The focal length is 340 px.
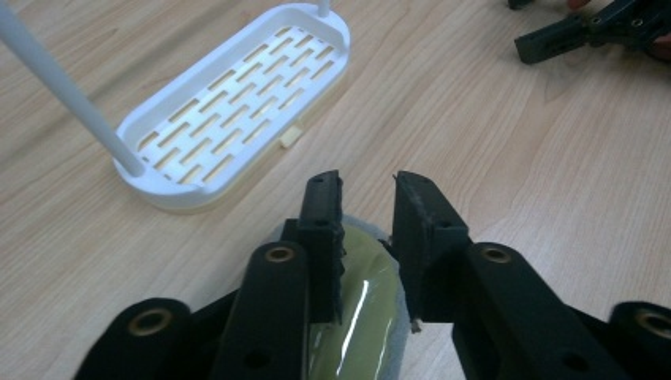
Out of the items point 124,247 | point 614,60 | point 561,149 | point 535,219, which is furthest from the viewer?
point 614,60

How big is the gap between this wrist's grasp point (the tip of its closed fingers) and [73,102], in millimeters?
113

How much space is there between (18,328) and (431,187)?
0.203 metres

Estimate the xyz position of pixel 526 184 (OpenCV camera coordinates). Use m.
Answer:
(0.120, -0.004, 0.215)

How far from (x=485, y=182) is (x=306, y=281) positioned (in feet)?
0.591

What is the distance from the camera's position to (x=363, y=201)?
0.203m

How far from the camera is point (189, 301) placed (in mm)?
174

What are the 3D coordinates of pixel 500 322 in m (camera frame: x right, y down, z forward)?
(0.027, 0.022, 0.057)

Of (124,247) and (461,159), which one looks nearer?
(124,247)

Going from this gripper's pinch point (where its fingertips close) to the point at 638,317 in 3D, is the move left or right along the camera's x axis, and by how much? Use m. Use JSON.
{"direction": "right", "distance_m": 0.043}

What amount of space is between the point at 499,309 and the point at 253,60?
8.57 inches

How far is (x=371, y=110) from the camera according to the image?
0.233 m

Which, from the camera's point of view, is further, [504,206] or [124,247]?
[504,206]

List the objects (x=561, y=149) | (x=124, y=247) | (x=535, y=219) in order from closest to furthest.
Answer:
(x=124, y=247)
(x=535, y=219)
(x=561, y=149)

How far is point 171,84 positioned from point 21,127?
0.101 m

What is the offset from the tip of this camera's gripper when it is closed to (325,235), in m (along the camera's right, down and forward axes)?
(-0.012, 0.002, -0.037)

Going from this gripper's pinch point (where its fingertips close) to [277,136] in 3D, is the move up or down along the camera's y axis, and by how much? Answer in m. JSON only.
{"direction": "up", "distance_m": 0.039}

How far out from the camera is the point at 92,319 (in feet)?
0.551

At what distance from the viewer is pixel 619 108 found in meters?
0.248

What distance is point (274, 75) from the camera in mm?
225

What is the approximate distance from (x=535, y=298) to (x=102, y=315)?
191mm

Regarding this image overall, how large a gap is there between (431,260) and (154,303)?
0.057m

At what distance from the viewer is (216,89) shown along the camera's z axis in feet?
0.710

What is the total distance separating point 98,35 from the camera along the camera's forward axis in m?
0.246

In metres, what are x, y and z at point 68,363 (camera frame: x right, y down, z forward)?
(-0.125, 0.081, 0.159)

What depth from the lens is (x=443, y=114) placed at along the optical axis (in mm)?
235

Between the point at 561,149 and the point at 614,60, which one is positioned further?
the point at 614,60
